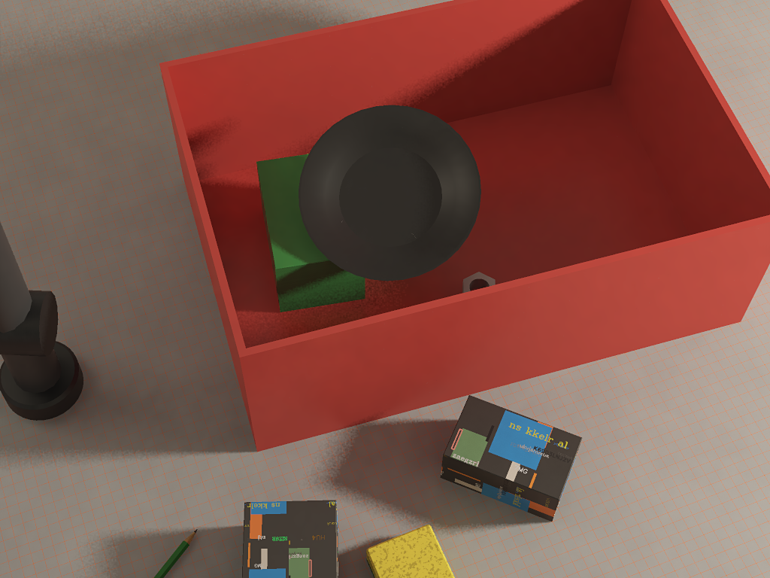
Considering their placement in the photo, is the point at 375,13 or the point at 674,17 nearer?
the point at 674,17

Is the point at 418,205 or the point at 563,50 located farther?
the point at 563,50

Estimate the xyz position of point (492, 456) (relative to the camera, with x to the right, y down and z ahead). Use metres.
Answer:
(0.116, 0.180, 1.325)

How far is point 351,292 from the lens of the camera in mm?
1480

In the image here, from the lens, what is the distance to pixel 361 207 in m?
1.43

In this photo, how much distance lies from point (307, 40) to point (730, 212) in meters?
0.53

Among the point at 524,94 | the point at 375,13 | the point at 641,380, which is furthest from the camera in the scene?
the point at 375,13

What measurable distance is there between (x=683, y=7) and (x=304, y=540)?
0.97 m

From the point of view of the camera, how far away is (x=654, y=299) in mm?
1371

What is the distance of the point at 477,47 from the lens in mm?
1538

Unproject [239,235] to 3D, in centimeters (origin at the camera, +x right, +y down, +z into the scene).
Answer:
(-18.2, -6.6, 154.7)

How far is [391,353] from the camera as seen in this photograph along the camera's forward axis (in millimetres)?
1293

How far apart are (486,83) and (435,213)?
26.3cm

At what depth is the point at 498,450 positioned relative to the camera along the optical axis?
1.33m

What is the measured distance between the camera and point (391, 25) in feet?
4.79

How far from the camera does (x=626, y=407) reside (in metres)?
1.43

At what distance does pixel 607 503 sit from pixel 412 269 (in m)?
0.34

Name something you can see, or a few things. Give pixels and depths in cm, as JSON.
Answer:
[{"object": "plate", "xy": [389, 193], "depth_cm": 143.4}]
